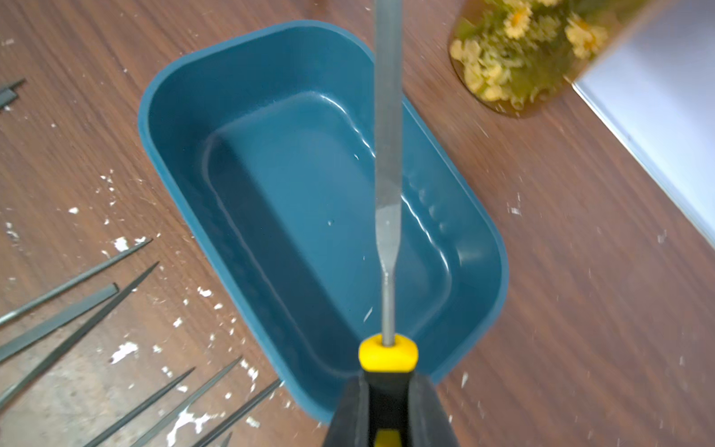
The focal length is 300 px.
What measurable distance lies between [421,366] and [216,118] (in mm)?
230

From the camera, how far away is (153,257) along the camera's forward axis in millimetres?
230

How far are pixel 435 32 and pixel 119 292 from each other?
1.324 ft

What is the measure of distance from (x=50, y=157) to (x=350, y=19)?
0.991 feet

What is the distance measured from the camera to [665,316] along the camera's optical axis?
316mm

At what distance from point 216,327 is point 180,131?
13.5cm

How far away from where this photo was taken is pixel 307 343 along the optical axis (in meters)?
0.228

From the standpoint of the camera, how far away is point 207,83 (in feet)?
0.719

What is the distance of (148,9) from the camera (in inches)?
11.66

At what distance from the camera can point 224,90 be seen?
0.232m

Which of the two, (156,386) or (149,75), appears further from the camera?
(149,75)

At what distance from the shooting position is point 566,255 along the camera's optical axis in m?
0.313

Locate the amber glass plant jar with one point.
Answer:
[532,46]

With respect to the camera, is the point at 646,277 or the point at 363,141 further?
the point at 646,277

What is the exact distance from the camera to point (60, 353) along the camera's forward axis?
200 mm

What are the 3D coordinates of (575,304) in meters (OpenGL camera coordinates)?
(0.221, -0.076, -0.296)

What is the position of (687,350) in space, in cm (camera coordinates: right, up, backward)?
(35.5, -12.8, -30.9)

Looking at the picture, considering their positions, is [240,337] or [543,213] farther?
[543,213]

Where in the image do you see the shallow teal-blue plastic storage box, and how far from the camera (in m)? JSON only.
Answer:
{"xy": [192, 107], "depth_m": 0.223}
